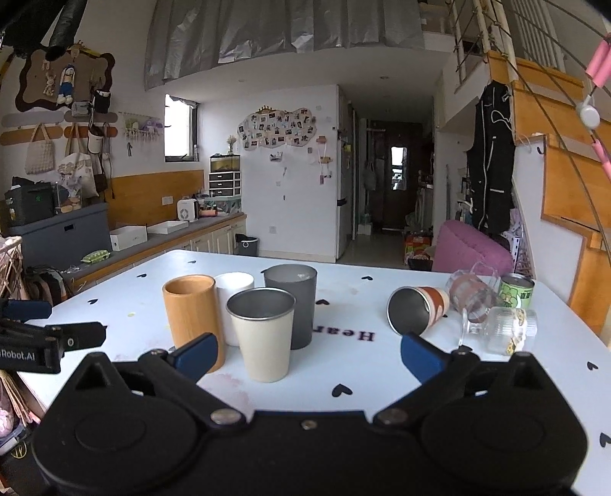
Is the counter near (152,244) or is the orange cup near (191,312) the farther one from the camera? The counter is further.
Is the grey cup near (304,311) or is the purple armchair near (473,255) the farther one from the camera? The purple armchair is further.
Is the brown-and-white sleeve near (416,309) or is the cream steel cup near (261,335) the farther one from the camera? The brown-and-white sleeve is further.
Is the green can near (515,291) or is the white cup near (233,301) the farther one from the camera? The green can is further.
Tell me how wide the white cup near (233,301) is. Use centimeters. Around 6.2 centimeters across.
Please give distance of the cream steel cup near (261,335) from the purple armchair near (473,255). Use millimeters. Close to 851 millimeters.
